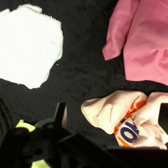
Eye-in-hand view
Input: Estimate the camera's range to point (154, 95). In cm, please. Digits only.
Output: 40.8
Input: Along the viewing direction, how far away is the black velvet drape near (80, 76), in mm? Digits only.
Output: 414
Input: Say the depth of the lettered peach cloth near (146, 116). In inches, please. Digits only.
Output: 15.1
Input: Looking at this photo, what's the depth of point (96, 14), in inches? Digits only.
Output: 13.9
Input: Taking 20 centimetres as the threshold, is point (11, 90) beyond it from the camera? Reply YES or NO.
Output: YES
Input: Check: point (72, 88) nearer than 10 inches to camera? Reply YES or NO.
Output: NO
